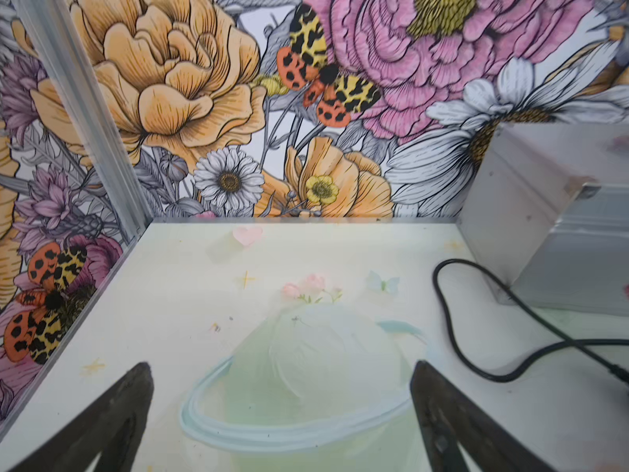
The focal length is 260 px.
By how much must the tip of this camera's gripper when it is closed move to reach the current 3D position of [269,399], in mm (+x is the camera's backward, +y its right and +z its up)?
(-163, -35, -101)

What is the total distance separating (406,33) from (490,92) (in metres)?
0.151

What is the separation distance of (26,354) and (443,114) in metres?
0.620

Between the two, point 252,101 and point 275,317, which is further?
point 252,101

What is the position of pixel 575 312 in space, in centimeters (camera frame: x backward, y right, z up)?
(-35.2, 30.3, -8.4)

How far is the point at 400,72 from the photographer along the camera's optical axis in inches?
14.52

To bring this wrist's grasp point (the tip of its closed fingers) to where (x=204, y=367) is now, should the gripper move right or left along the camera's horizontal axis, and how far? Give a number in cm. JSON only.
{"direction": "left", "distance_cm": 11.0}

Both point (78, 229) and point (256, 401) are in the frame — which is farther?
point (78, 229)

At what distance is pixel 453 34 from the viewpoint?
1.146 ft

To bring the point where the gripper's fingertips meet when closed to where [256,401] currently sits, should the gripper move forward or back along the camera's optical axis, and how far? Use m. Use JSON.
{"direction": "forward", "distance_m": 0.161}

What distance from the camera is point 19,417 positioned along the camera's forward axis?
0.791 feet

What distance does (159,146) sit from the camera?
401 mm

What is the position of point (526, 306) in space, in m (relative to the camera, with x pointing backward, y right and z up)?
(-0.336, 0.240, -0.076)

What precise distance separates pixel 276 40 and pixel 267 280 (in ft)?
0.977

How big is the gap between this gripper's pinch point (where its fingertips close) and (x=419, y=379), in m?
0.048

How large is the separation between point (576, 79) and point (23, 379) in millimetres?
790

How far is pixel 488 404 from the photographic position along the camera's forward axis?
0.269m

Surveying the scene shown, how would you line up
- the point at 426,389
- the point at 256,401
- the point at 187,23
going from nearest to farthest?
the point at 426,389
the point at 256,401
the point at 187,23

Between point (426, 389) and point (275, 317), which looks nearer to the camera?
point (426, 389)

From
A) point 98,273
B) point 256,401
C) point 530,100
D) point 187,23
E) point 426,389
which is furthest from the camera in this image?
point 530,100

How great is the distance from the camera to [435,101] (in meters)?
0.398

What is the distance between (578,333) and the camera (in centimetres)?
32.8

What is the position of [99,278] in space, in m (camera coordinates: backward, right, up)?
(-0.377, -0.336, -0.062)

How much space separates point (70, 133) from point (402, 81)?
1.513ft

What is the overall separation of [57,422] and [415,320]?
1.287 feet

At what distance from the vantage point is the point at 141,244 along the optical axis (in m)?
0.421

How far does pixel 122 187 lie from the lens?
16.05 inches
